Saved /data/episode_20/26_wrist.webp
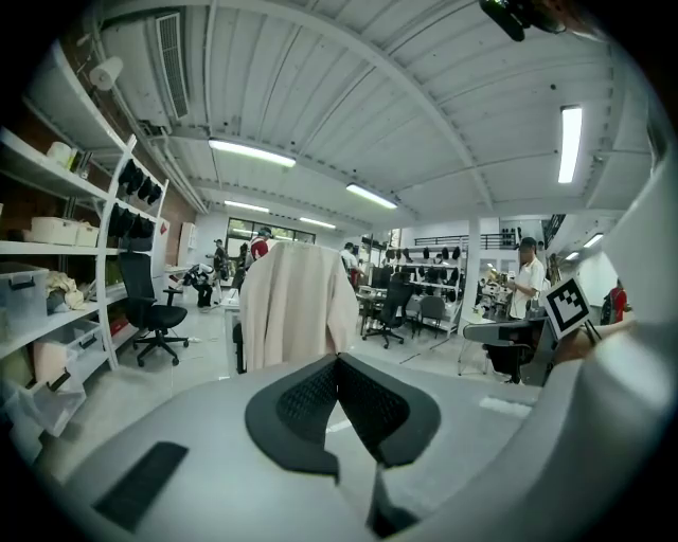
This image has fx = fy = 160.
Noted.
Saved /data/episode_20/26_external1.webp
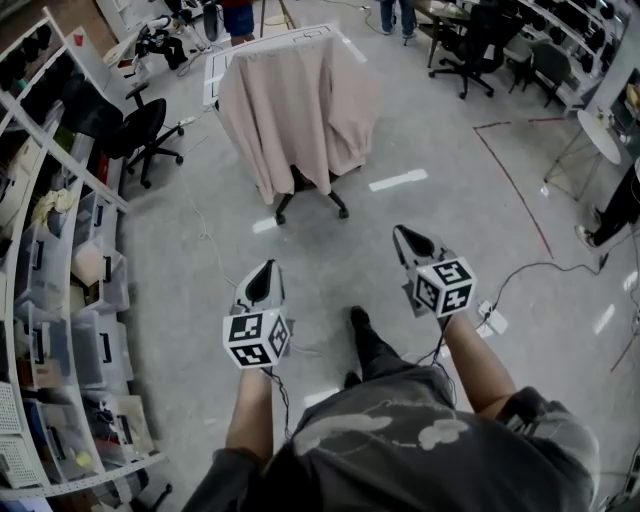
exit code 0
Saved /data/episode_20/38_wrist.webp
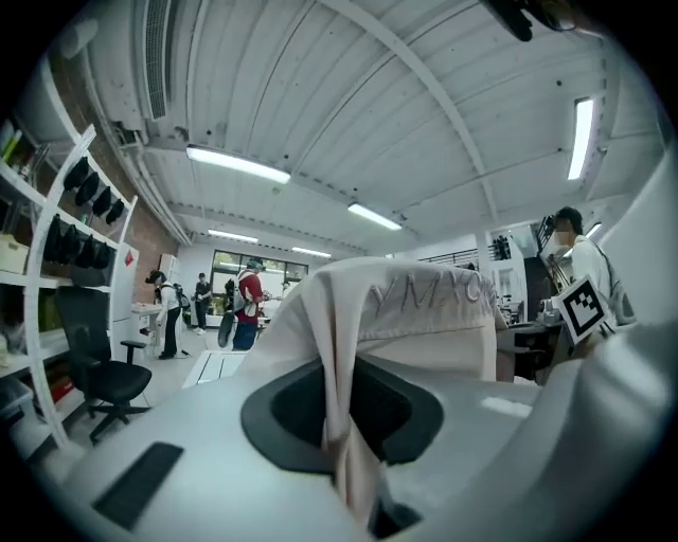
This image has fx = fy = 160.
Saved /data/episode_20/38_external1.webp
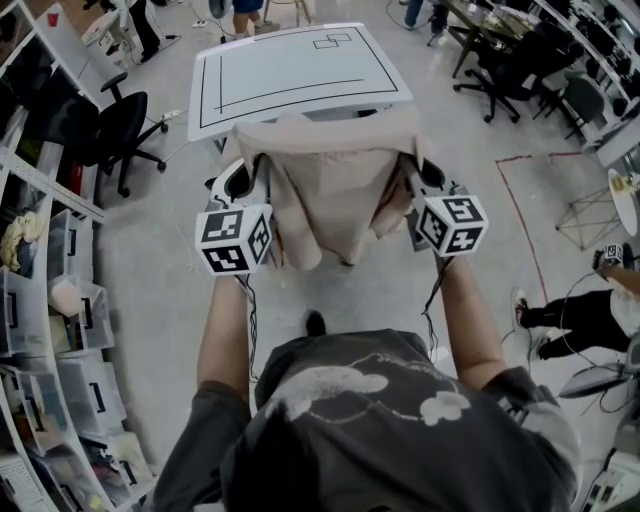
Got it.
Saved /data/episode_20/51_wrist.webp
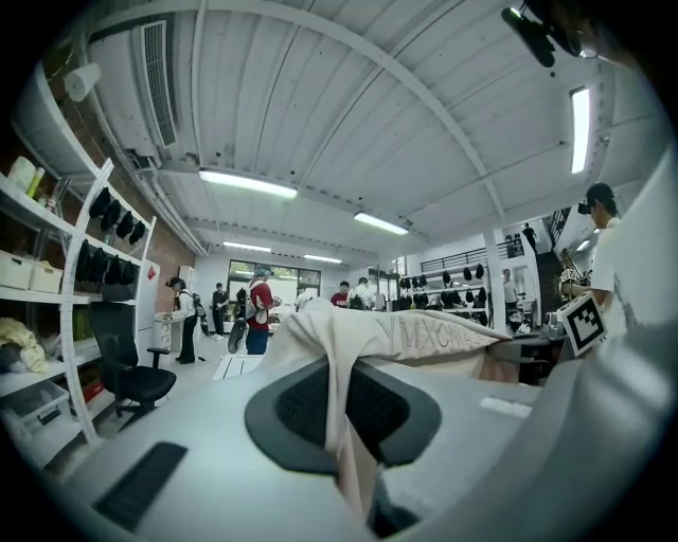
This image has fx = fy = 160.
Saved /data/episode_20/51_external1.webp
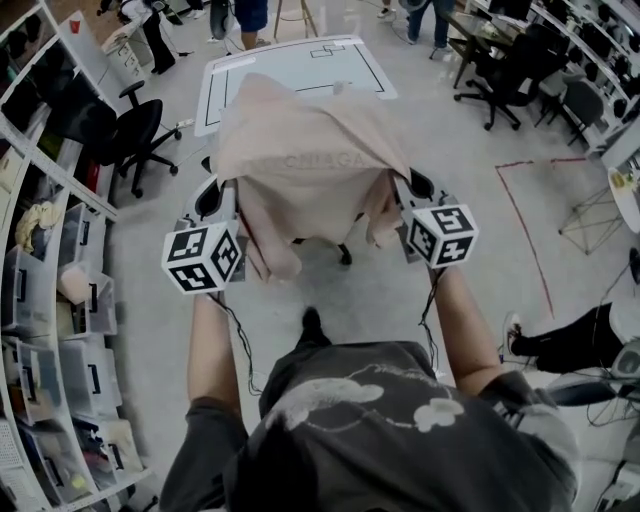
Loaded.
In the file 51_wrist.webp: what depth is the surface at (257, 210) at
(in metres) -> 2.99
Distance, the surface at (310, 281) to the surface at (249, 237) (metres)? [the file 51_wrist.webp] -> 2.27
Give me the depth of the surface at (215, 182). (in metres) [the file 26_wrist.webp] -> 3.23
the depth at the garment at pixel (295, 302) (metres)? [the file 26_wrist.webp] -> 0.57
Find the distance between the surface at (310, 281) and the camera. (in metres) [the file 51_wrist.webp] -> 5.15
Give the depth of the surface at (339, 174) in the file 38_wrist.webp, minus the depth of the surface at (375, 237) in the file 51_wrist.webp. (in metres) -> -2.16
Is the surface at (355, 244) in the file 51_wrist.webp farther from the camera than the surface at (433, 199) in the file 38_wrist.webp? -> Yes.
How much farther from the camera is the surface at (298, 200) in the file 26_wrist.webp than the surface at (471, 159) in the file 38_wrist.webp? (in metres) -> 2.91
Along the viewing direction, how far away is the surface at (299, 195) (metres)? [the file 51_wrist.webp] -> 2.31
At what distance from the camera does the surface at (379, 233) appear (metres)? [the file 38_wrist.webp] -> 4.29
